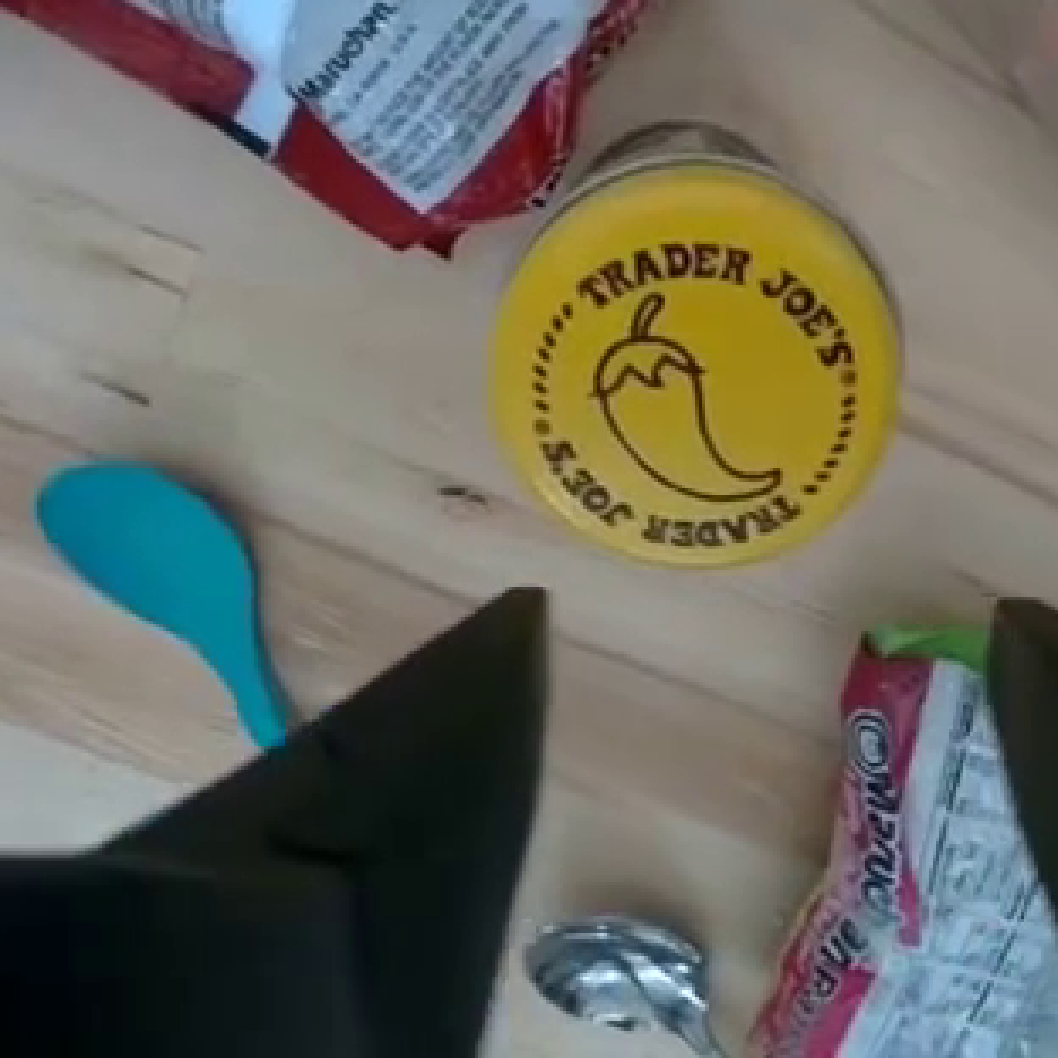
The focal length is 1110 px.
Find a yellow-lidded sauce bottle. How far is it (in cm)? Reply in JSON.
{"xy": [696, 398], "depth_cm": 12.6}
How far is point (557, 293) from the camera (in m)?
0.124
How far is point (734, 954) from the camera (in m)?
0.293
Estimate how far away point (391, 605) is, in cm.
25.8
